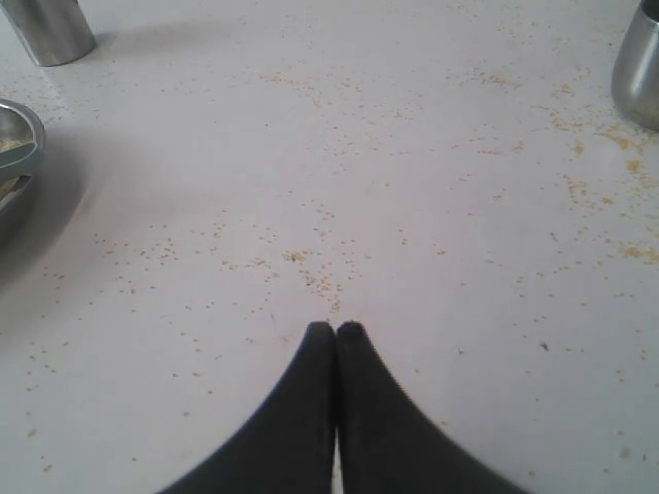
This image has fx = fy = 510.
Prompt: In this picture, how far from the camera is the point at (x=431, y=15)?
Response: 52.8 cm or so.

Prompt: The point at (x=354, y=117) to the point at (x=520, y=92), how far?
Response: I get 13.6 cm.

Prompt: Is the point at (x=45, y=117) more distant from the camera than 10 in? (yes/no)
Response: yes

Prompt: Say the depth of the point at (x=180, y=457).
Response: 22.2 cm.

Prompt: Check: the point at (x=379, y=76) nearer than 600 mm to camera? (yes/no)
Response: yes

